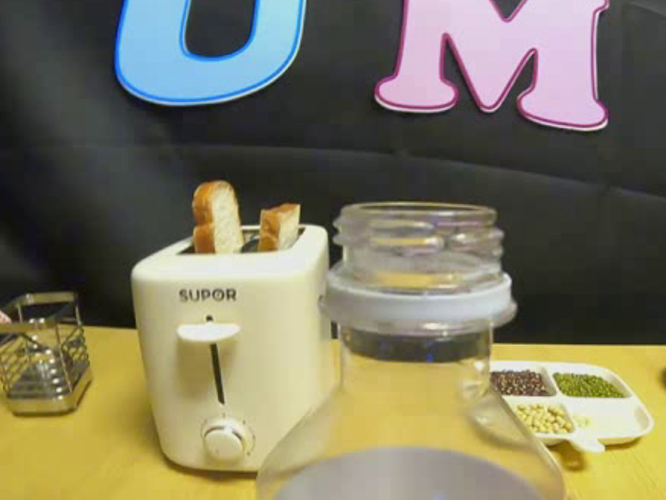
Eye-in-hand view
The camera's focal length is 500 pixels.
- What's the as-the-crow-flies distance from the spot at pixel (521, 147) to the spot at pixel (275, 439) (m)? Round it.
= 0.56
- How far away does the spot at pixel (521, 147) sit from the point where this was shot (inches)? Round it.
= 26
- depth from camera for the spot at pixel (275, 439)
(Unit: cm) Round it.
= 30
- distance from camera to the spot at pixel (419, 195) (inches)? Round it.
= 26
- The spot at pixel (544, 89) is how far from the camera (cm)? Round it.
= 65
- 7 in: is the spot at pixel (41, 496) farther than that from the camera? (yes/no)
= Yes
